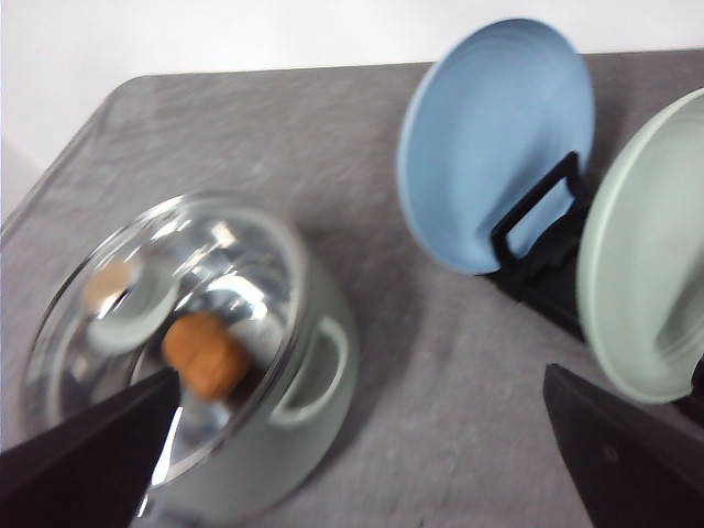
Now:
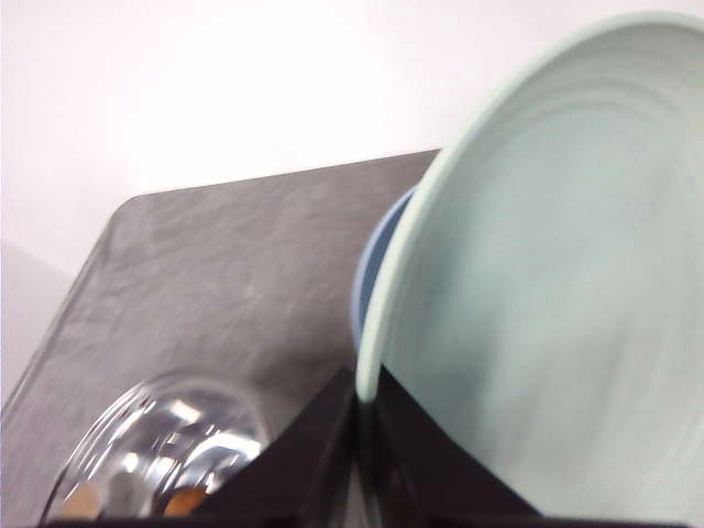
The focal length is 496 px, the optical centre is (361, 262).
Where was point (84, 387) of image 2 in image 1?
[68, 244]
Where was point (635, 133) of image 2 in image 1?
out of view
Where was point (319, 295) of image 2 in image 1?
[331, 177]
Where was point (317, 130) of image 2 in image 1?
[349, 22]
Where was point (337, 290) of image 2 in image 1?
[349, 174]
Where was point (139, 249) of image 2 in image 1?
[139, 124]
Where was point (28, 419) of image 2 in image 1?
[2, 269]
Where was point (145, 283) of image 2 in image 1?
[144, 155]
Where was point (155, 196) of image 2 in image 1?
[161, 78]
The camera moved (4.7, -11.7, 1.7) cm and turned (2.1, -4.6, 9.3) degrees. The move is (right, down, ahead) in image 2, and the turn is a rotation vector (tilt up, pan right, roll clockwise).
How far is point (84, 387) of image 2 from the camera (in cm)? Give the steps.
Match in image 1: (68, 244)
Lens distortion: small
Corrected for the turn = (68, 244) rotated by (-2.1, 4.6, -9.3) degrees = (121, 305)
Shift in y = 305 - 387 = -82 px
Pixels from centre = 305 - 262 = 43 px
Depth = (focal length × move down - pixels from centre × move ahead) / shift = (496 × (-11.7) - 43 × 1.7) / (-82) = (-5803.2 - 73.1) / (-82) = -5876.3 / (-82) = 71.7 cm
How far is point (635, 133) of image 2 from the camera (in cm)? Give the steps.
Match in image 1: out of view, so can't triangulate
Depth by eye ≈ 15.9 cm
